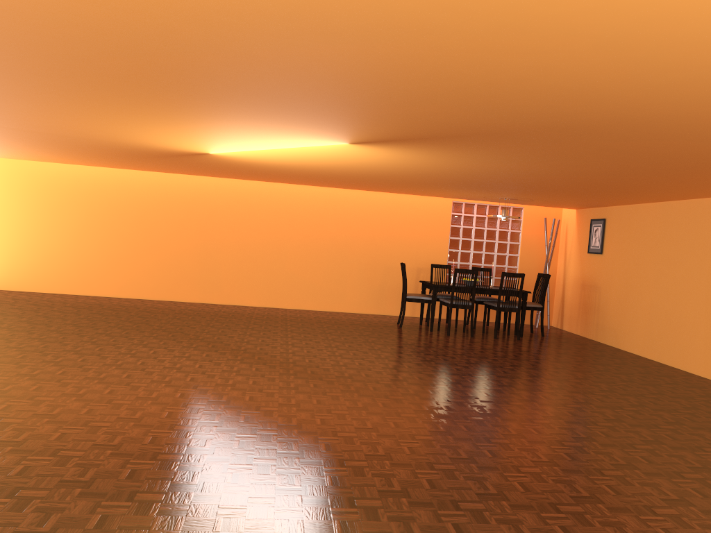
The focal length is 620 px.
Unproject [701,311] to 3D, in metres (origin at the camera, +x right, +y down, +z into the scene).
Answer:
(3.34, 0.44, 5.94)

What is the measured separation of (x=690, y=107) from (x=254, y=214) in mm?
6552

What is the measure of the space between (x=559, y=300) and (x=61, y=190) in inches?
280

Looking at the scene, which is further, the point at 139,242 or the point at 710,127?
the point at 139,242

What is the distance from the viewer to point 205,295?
854 centimetres

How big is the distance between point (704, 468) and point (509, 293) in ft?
13.9

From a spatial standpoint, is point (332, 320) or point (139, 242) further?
point (139, 242)

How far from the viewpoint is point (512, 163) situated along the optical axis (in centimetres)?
472

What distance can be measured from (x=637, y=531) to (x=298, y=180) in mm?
5831

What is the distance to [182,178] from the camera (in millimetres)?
8427

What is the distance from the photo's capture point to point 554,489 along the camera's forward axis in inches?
107

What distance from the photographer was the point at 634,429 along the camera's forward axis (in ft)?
12.5

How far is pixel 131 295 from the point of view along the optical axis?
842 cm

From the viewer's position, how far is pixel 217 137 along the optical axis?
4.57 meters

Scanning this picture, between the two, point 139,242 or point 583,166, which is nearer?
point 583,166

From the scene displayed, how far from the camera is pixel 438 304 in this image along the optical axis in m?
8.93

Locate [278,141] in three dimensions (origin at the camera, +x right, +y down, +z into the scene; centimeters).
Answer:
(-57, -92, 454)

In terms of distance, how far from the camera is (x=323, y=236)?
869 cm

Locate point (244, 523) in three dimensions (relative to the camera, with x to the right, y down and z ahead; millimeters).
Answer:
(-394, 909, 2176)

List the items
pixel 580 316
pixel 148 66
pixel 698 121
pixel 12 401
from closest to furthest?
pixel 148 66
pixel 698 121
pixel 12 401
pixel 580 316

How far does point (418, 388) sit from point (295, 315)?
3792mm

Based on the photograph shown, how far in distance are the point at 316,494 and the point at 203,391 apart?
1640 millimetres

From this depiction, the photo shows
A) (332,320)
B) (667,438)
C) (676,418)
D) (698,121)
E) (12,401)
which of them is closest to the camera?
(698,121)
